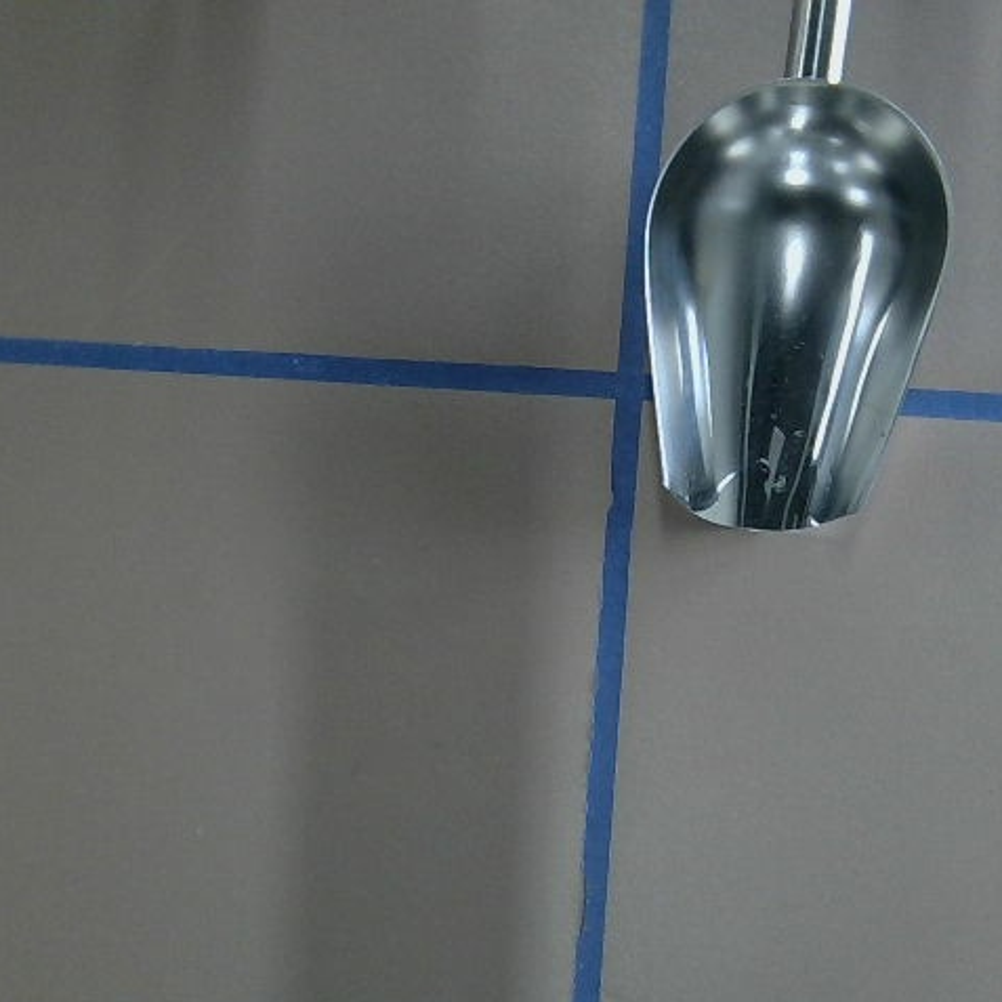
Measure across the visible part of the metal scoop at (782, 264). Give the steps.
Physical size ≈ 9.4 cm
Endpoints: (648, 264), (942, 264)
Apparent size = 942 - 648 = 294 px
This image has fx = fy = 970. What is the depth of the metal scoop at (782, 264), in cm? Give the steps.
Distance from the camera = focal length × physical size / apparent size = 970 × 9.4 / 294 = 31.0 cm
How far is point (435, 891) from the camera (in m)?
0.365
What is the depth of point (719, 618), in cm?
35.6
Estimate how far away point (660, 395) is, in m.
0.333
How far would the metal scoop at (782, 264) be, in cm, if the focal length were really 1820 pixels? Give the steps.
Distance from the camera = focal length × physical size / apparent size = 1820 × 9.4 / 294 = 58.2 cm
